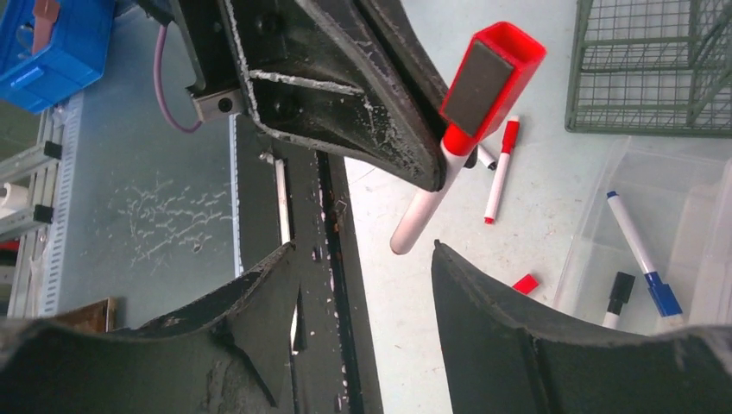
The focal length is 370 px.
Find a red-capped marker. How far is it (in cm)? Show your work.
Pixel: (499, 178)
Endpoints: (489, 223), (515, 116)
Apparent size = √((515 − 489)² + (223 − 116)²) = 110 px
Real size ≈ 11.0 cm
Distance from the camera = focal length × real size / apparent size = 370 × 11.0 / 110 = 37.0 cm
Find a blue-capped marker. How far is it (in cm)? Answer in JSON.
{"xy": [662, 293], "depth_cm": 28.1}
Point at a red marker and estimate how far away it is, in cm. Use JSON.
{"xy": [504, 55], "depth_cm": 7.6}
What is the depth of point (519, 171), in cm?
36.3
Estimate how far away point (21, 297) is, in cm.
60.1
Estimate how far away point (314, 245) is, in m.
0.426
